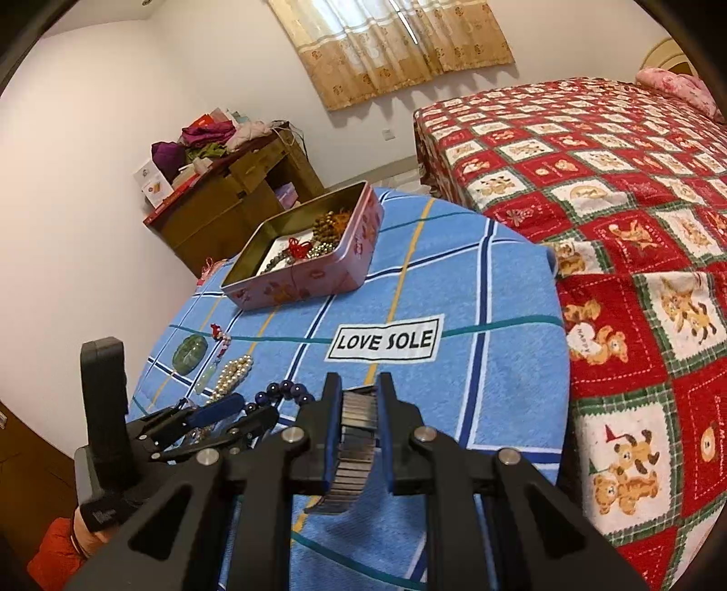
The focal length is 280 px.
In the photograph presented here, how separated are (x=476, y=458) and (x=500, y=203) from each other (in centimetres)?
31.1

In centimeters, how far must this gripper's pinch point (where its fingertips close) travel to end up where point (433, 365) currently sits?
6.6

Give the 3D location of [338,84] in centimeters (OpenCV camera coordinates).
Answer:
(-11.7, -162.5, 151.4)

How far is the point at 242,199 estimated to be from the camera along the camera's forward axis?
1.14m

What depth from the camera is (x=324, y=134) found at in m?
1.88

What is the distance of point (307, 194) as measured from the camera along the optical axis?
1.91 m

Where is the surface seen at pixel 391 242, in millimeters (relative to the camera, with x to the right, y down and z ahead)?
(40, -73, 295)

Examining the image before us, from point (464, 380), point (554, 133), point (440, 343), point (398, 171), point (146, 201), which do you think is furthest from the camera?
point (398, 171)

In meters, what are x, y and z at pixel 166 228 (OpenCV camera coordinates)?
(-1.026, -0.444, 1.217)

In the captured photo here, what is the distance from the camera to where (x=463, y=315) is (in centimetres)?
18.0

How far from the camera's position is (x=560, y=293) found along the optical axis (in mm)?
170

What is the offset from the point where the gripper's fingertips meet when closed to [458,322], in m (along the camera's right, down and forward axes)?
(0.069, -0.028, 0.051)

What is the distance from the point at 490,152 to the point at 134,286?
1500 millimetres

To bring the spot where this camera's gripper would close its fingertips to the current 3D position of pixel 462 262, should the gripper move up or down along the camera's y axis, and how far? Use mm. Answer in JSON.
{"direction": "up", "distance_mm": 74}

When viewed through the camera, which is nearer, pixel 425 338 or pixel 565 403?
pixel 565 403

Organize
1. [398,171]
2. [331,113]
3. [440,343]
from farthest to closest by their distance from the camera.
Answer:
[398,171] → [331,113] → [440,343]

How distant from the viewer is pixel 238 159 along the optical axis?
3.589 feet

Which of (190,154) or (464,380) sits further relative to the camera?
(190,154)

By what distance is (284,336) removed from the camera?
281mm

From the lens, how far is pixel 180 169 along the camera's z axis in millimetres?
1154

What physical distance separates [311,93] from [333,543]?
2331 mm

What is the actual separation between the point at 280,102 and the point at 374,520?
2380 millimetres

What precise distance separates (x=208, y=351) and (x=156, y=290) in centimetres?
120.6

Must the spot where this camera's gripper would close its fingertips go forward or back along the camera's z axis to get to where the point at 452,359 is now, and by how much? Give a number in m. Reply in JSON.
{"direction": "forward", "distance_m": 0.037}

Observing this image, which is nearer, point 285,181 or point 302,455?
point 302,455

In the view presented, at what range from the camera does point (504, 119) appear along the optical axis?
0.48 meters

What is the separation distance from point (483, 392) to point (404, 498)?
7.3cm
